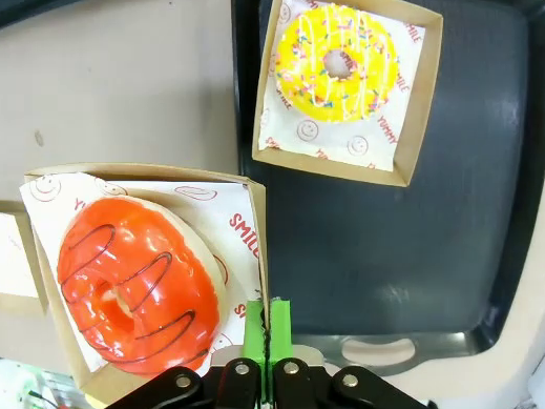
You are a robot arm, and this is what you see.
From the viewpoint of this photo, the shallow brown cardboard box seen at <61, 200> is 16 cm away.
How much farther pixel <1, 373> is than pixel <41, 217> from the camera: 47 cm.
The camera is separated from pixel <123, 182> by 15 cm.
Pixel <390, 320> appears at a camera distance of 39 cm.
In this image, the depth of pixel <497, 103> is roughly 30 cm.
In this image, the depth of pixel <257, 370> is roughly 10 cm.
